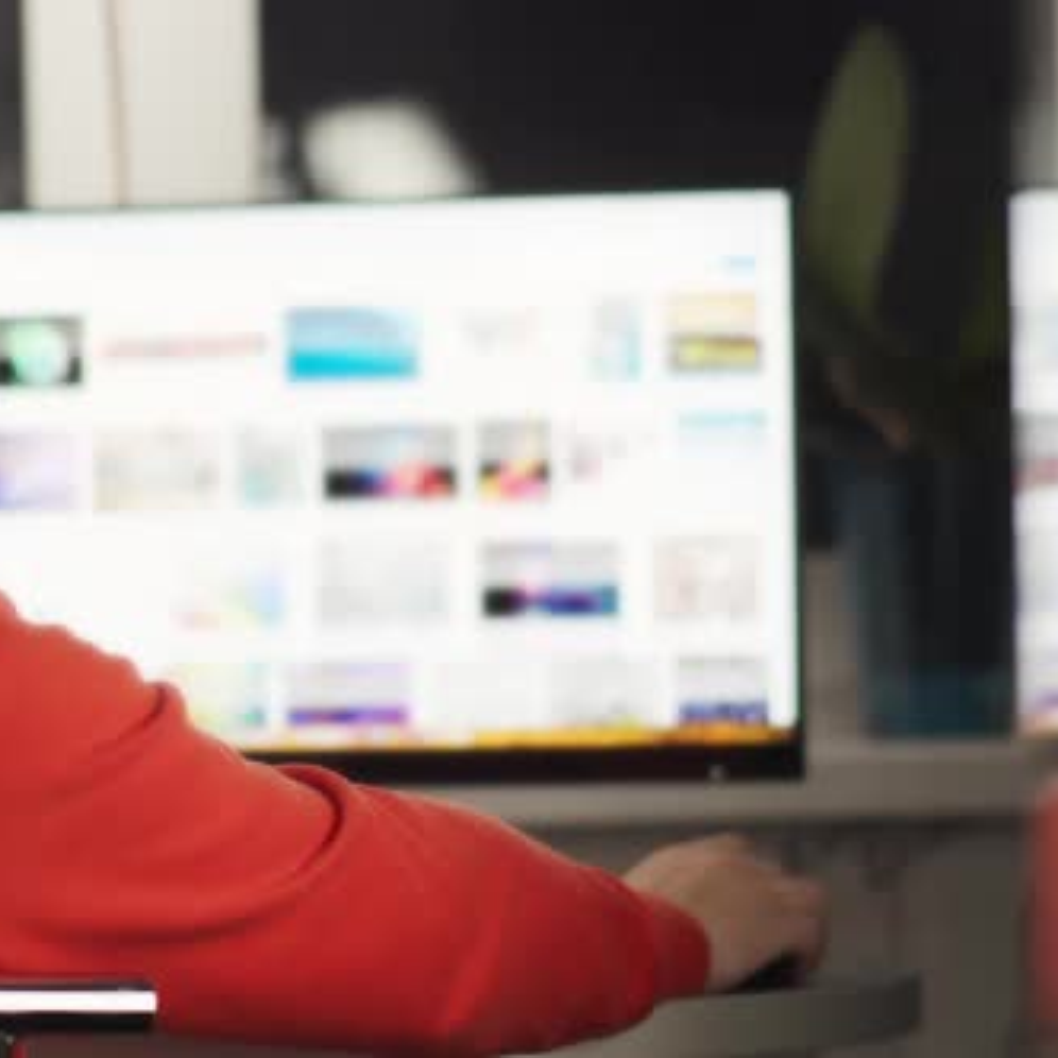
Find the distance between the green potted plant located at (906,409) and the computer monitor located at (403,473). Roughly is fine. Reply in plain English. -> Straight line: 1 ft.
